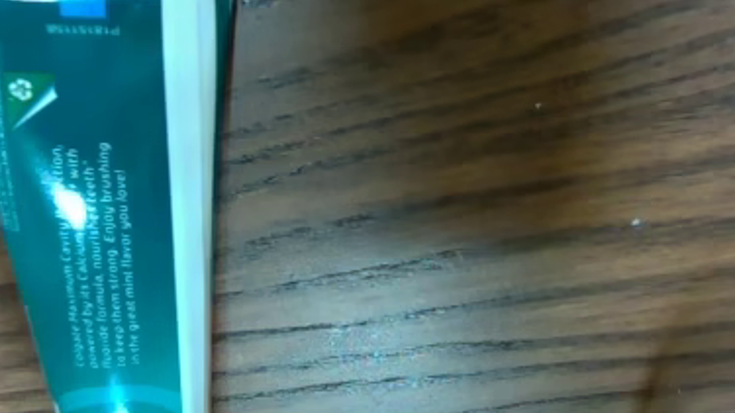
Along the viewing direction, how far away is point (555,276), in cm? That's 9.4 cm.
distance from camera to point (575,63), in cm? 8.1 cm, roughly.
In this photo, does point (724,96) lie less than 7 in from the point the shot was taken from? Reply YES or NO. YES
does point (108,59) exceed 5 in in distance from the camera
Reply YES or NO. NO
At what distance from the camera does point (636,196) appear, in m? About 0.088 m.
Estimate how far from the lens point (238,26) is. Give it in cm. The camera is 8.0 cm from point (238,26).
